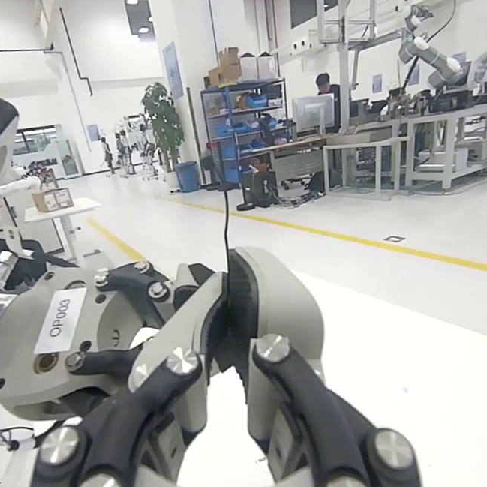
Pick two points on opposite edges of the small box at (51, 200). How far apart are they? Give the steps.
Physical size ≈ 29.4 cm
Edge pixels: (34, 203), (70, 197)
Size in the image = √((70 - 34)² + (203 - 197)²) = 36 px
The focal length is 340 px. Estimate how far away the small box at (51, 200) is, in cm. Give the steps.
Distance from the camera = focal length × physical size / size in the image = 340 × 29.4 / 36 = 277.7 cm
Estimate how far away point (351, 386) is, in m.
0.445
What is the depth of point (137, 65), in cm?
665.2
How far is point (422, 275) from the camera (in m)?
2.113
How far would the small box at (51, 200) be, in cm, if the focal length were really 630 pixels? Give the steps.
Distance from the camera = focal length × physical size / size in the image = 630 × 29.4 / 36 = 514.5 cm
